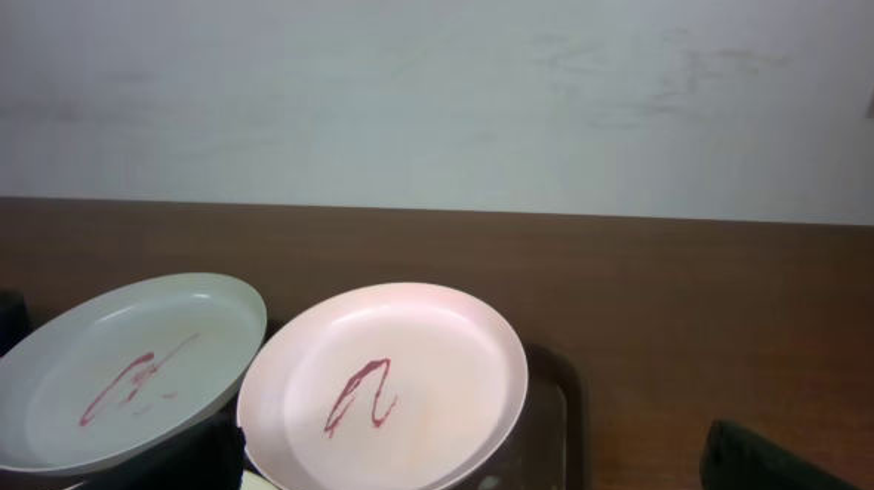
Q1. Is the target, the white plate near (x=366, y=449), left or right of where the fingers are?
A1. Aligning the TCP with the white plate near (x=366, y=449) requires a shift to the left.

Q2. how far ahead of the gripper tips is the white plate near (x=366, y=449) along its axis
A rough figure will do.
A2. The fingertips would draw level with the white plate near (x=366, y=449) after a forward move of 6 in.

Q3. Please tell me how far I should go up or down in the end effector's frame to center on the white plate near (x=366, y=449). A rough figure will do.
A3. The TCP, moving up or down in the tool frame to center on the white plate near (x=366, y=449), needs to go 6 in down.

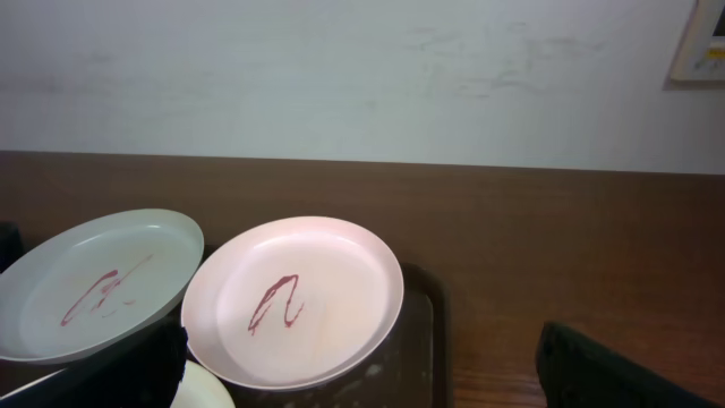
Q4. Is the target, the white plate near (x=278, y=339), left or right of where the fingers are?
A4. Aligning the TCP with the white plate near (x=278, y=339) requires a shift to the left.

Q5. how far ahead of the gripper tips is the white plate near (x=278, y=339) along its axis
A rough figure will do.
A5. The fingertips would draw level with the white plate near (x=278, y=339) after a forward move of 6 in.

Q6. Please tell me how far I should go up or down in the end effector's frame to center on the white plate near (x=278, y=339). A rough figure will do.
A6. The TCP, moving up or down in the tool frame to center on the white plate near (x=278, y=339), needs to go 6 in down.

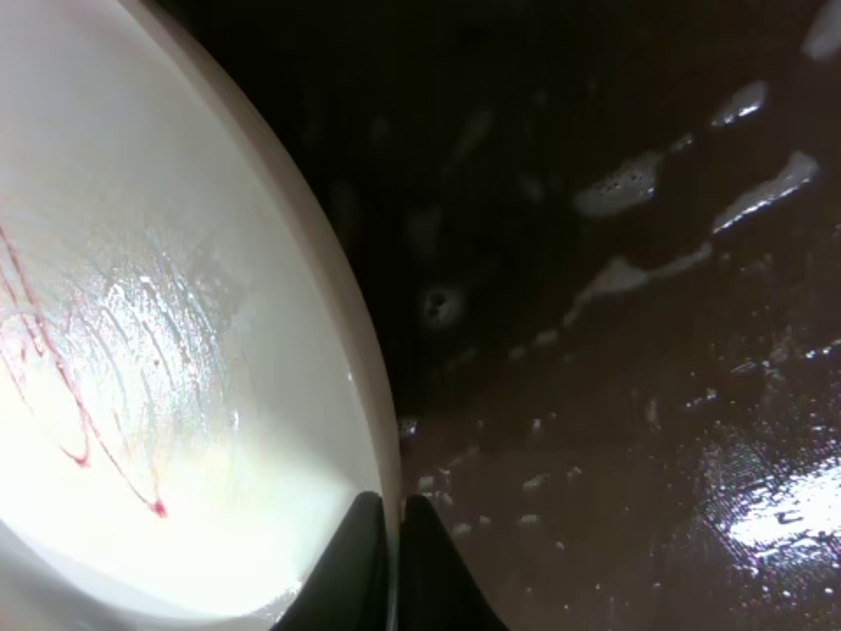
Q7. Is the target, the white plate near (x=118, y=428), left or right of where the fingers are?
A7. Aligning the TCP with the white plate requires a shift to the left.

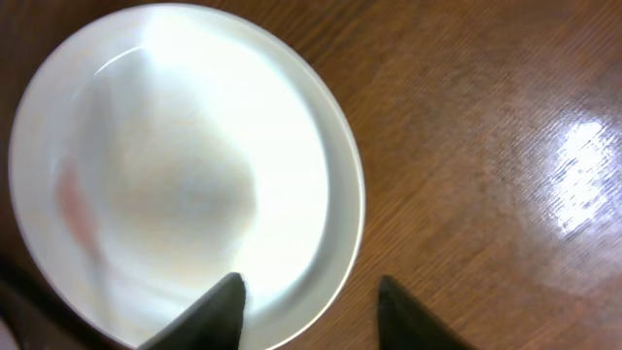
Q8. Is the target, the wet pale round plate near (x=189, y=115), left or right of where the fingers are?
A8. Aligning the TCP with the wet pale round plate requires a shift to the left.

